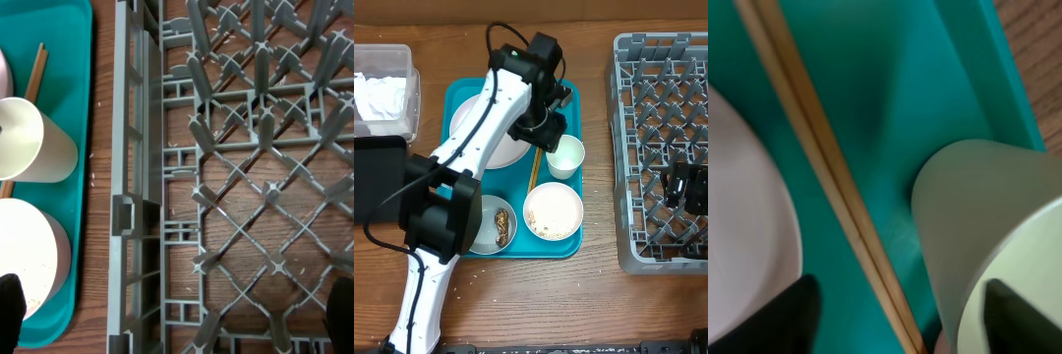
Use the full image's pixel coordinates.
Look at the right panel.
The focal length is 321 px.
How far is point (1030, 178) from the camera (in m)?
0.090
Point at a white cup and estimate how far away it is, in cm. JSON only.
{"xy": [1050, 246], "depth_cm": 13.2}
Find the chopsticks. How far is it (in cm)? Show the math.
Location: (818, 149)
Edge pixels: (819, 181), (848, 169)
Apparent size = √((848 - 819)² + (181 - 169)²) = 31 px
Real size ≈ 1.4 cm
Depth = focal length · real size / apparent size = 321 · 1.4 / 31 = 14.5 cm
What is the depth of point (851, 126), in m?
0.141
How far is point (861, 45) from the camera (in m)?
0.130
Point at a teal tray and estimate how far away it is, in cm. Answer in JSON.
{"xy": [882, 89], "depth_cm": 13.8}
